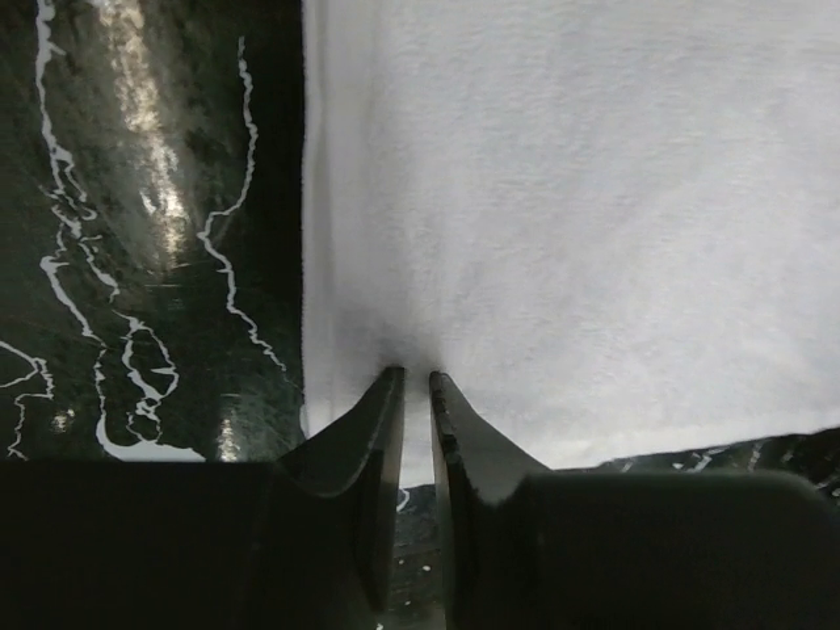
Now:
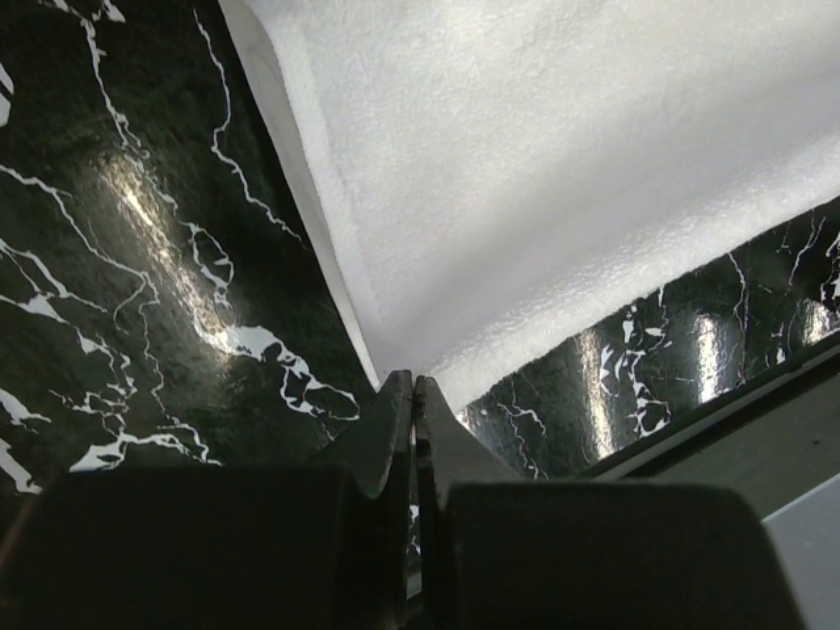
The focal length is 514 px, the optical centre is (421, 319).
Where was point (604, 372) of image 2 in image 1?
hidden
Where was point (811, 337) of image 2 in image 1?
hidden
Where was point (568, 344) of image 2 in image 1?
hidden
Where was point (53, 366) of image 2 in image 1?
out of view
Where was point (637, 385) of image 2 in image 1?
hidden
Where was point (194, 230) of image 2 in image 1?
[135, 326]
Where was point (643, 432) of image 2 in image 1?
hidden
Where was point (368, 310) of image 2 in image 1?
hidden
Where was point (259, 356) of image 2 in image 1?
hidden
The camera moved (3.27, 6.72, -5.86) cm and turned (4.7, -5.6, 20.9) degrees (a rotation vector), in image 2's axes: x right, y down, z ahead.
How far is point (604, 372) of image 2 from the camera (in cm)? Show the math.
Match in image 1: hidden, so can't triangulate
Depth: about 29.2 cm
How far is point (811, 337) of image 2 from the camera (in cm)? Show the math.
Match in image 1: hidden, so can't triangulate
Depth: about 35.0 cm
